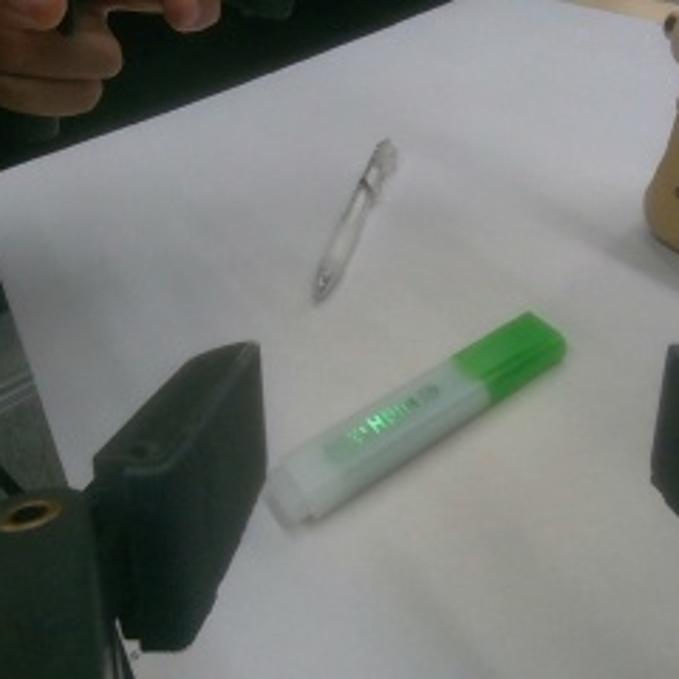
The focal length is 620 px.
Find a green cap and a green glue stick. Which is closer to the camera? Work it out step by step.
Green cap: at (519, 349), depth ≈ 23.3 cm
Green glue stick: at (372, 442), depth ≈ 21.0 cm
Depths: 21.0 < 23.3
Answer: green glue stick
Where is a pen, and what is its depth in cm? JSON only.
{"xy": [380, 165], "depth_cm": 36.4}
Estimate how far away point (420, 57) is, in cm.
49.6
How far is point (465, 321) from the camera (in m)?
0.267
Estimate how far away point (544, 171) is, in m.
0.346
